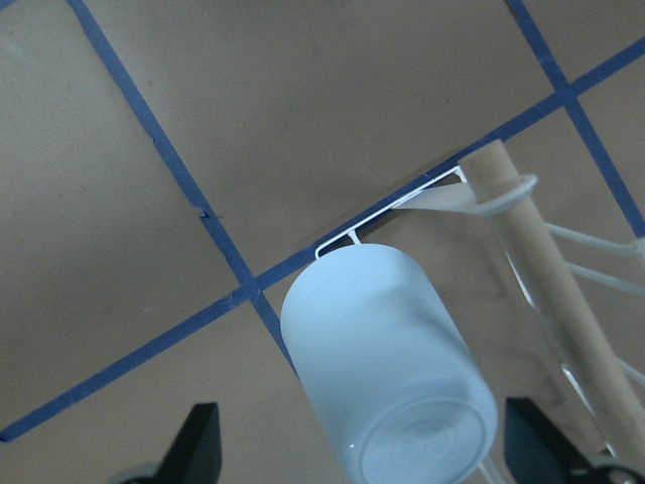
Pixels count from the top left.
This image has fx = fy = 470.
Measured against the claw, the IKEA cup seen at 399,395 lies right.
